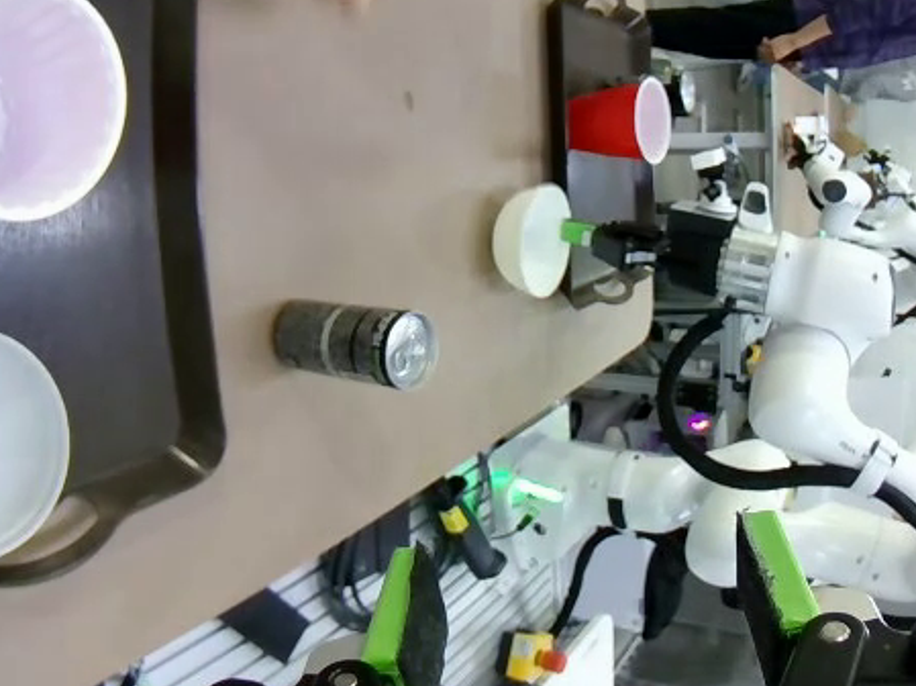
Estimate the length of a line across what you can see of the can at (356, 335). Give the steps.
Physical size ≈ 5.1 cm
Opposite edges: (351, 379), (360, 308)
Apparent size = √((360 − 351)² + (379 − 308)²) = 72 px
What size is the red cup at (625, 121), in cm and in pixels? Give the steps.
Physical size ≈ 14.0 cm
Opposite edges: (570, 121), (670, 121)
Apparent size = 670 − 570 = 100 px
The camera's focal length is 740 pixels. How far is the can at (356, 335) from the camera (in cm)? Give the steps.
Distance from the camera = focal length × physical size ÷ apparent size = 740 × 5.1 ÷ 72 = 52.4 cm
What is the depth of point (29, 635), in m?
0.355
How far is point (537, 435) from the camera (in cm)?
136.0
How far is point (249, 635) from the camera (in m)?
0.740
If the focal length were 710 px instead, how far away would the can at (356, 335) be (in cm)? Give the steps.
Distance from the camera = focal length × physical size ÷ apparent size = 710 × 5.1 ÷ 72 = 50.3 cm
